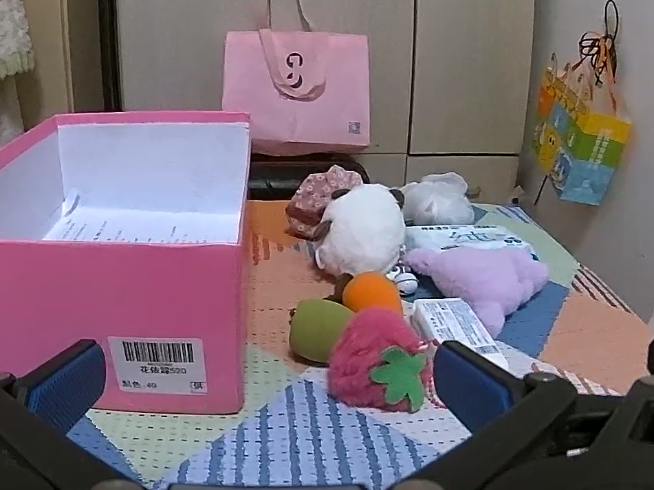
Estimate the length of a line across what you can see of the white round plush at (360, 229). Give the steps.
Physical span ≈ 6.1 cm
Opposite edges: (329, 230), (404, 228)
Apparent span = √((404 - 329)² + (230 - 228)²) = 75 px
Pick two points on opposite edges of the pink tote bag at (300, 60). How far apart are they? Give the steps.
Physical span ≈ 31.5 cm
Opposite edges: (224, 59), (368, 61)
Apparent span = √((368 - 224)² + (61 - 59)²) = 144 px
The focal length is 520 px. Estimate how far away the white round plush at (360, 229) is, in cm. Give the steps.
Depth = focal length × physical span / apparent span = 520 × 6.1 / 75 = 42.3 cm
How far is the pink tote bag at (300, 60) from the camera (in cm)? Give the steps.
Depth = focal length × physical span / apparent span = 520 × 31.5 / 144 = 113.8 cm
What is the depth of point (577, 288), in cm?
40.6
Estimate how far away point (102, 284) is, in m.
0.24
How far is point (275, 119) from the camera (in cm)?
107.7
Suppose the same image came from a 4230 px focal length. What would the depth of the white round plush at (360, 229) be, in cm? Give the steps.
Depth = focal length × physical span / apparent span = 4230 × 6.1 / 75 = 344.0 cm
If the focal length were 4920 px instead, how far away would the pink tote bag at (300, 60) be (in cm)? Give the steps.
Depth = focal length × physical span / apparent span = 4920 × 31.5 / 144 = 1076.2 cm
